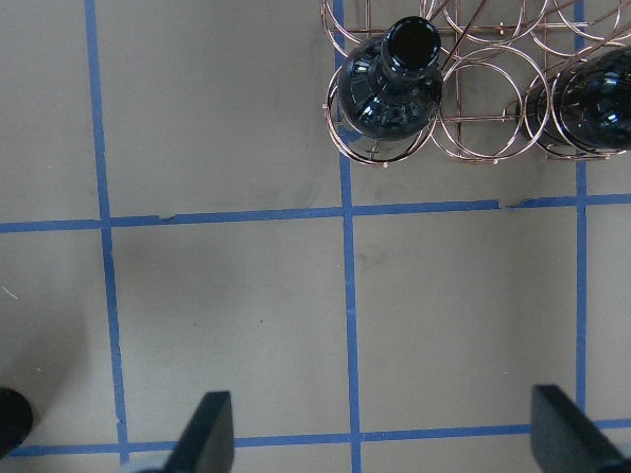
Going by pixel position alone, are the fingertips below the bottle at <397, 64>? Yes.
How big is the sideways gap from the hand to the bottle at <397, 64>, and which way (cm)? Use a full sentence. Taken left-right from the claw, the bottle at <397, 64> is located 1.4 cm to the right.
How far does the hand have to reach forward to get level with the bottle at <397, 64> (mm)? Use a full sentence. Ignoring sideways offset, the bottle at <397, 64> is ahead of the fingertips along the gripper's axis by 86 mm.
